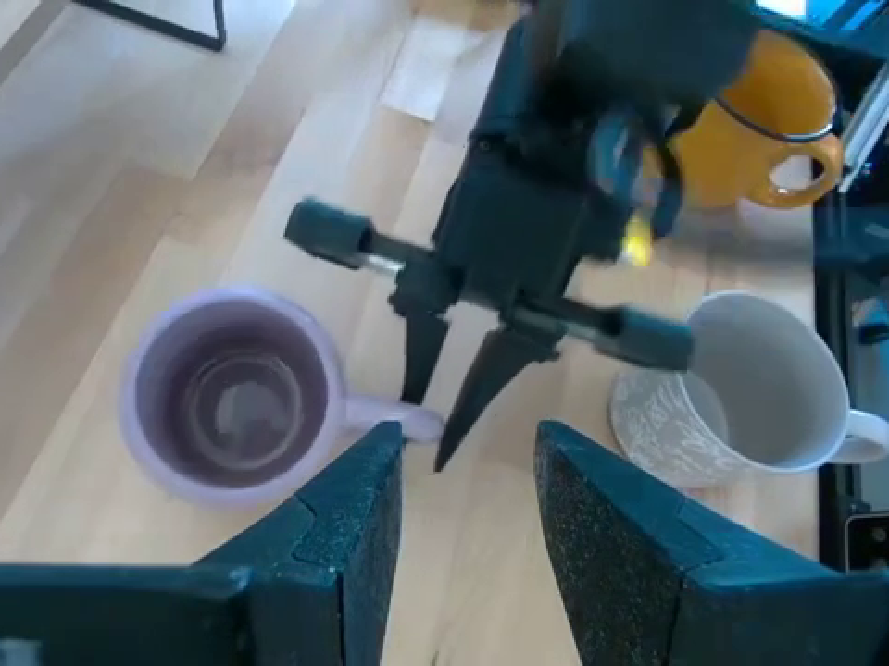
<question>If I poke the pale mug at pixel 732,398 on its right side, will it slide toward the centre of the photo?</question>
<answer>yes</answer>
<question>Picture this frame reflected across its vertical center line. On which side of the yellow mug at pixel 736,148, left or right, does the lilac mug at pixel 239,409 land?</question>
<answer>right</answer>
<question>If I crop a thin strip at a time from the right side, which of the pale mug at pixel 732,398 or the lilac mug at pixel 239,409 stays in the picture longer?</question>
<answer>the lilac mug</answer>
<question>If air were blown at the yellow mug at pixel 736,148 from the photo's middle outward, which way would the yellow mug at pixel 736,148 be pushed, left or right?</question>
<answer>right</answer>
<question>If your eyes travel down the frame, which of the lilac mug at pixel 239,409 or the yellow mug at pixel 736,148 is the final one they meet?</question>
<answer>the lilac mug</answer>
